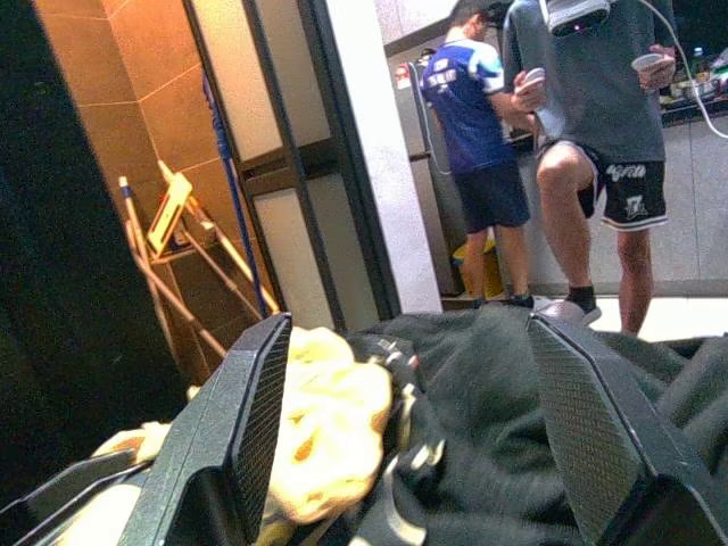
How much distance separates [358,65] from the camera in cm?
117.2

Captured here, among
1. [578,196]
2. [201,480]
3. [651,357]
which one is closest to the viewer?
[201,480]

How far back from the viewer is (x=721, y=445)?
17.1 centimetres

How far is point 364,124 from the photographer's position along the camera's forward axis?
116.5 cm

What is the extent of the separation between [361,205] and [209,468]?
1074 mm

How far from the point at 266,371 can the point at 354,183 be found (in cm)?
105.1

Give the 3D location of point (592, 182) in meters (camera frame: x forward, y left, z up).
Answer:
(1.148, -0.574, 0.209)

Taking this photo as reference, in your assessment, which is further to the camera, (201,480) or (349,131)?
(349,131)

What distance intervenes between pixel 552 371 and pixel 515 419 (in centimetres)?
9.6

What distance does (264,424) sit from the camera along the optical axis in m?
0.08

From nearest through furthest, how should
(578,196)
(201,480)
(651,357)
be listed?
(201,480)
(651,357)
(578,196)

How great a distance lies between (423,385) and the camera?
233 mm

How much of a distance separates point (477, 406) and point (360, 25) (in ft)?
3.95

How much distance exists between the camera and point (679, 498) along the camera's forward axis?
64 mm

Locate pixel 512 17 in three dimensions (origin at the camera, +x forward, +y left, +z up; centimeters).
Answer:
(134.6, -43.8, 73.1)

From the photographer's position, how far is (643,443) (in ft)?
0.23

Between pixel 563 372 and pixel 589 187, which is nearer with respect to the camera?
pixel 563 372

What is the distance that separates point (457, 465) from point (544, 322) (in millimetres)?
101

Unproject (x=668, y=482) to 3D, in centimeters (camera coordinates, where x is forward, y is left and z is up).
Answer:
(6.5, -4.3, -3.1)

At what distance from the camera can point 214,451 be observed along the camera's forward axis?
67mm

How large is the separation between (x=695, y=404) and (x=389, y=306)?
997 mm

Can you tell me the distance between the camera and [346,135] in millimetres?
1099

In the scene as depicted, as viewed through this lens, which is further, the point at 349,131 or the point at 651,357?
the point at 349,131
